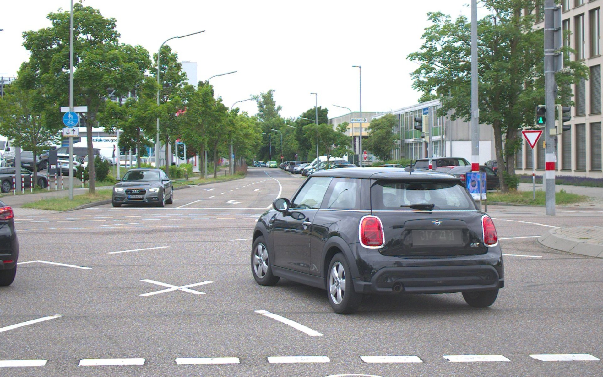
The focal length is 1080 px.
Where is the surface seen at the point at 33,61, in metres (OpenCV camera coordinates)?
(-10.96, -5.03, 44.27)

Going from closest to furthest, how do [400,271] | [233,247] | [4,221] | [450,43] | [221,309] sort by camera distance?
[400,271] → [221,309] → [4,221] → [233,247] → [450,43]

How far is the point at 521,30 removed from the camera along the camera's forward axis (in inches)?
1718

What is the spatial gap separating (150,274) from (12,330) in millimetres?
4464

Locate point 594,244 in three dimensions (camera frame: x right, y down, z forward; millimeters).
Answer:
(4550, 913, 16599)

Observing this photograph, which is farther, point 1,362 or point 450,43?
point 450,43

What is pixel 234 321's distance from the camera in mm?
10074

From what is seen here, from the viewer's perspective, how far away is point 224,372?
781 cm

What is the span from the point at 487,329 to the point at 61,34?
3639 centimetres

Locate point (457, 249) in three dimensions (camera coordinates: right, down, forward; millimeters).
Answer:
(1451, 598, 9916)

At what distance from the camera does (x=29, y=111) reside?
52669mm

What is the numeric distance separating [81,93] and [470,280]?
32.3 meters

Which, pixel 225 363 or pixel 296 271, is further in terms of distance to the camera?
pixel 296 271

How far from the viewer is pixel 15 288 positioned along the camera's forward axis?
12.3 meters

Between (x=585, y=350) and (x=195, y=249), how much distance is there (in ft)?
30.9

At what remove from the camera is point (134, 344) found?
8.80 meters

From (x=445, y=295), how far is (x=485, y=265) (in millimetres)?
469

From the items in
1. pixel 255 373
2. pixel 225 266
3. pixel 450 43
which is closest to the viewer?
pixel 255 373

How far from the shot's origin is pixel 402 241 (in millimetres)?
9959

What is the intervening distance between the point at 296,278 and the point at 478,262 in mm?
2749

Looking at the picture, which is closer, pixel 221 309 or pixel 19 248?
pixel 221 309

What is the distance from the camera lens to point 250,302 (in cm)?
1142

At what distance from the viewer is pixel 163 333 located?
9.42 meters
